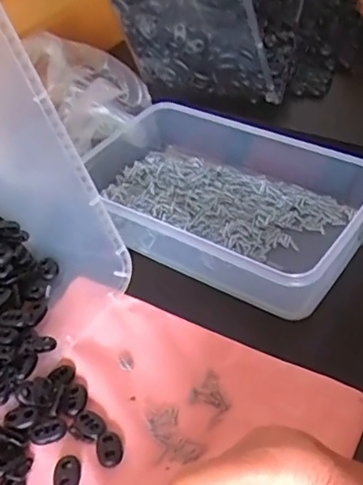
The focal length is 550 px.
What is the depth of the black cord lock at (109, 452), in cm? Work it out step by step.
Edges: (109, 431), (109, 468)
Real size ~ 2.2 cm
Apparent size = 468 - 431 = 37 px
Depth = focal length * real size / apparent size = 550 * 2.2 / 37 = 32.7 cm
